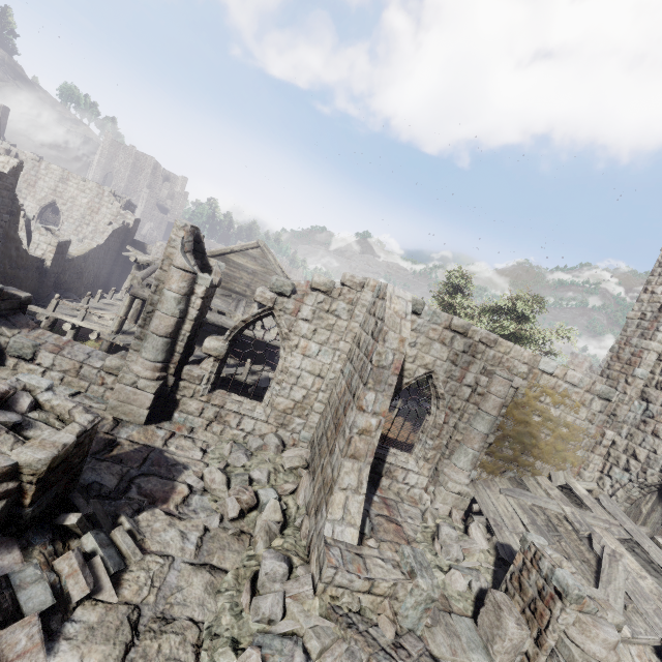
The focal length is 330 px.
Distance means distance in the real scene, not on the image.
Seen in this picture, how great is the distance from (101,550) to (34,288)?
72.7ft

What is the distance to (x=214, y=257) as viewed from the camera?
1705cm

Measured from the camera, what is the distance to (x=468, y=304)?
19281 millimetres

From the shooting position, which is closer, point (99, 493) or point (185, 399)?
point (99, 493)

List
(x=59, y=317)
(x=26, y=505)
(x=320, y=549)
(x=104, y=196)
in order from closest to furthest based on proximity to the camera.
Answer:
(x=26, y=505)
(x=320, y=549)
(x=59, y=317)
(x=104, y=196)

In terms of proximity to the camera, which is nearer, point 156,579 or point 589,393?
point 156,579

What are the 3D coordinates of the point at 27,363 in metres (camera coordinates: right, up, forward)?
(-8.20, -0.88, 8.94)

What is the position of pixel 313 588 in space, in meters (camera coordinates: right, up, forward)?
(-0.29, -4.36, 5.62)

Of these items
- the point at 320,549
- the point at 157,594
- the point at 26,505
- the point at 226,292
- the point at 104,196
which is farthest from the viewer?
the point at 104,196

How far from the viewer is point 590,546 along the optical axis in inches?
357

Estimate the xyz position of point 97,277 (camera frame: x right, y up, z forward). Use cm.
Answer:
(-1976, 451, 2805)

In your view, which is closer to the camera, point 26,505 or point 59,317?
point 26,505

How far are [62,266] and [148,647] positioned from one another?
2535cm

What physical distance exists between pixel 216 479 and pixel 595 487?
12.6 metres

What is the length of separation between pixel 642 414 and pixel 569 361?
18.1 m

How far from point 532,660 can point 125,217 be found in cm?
3590

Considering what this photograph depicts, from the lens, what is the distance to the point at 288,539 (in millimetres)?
6785

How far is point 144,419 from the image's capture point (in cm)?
881

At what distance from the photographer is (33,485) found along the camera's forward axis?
4340 mm

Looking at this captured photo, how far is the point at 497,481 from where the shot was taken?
11289 mm

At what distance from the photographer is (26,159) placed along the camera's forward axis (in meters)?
27.5

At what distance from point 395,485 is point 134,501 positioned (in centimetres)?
770

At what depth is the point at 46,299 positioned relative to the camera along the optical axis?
70.4 ft
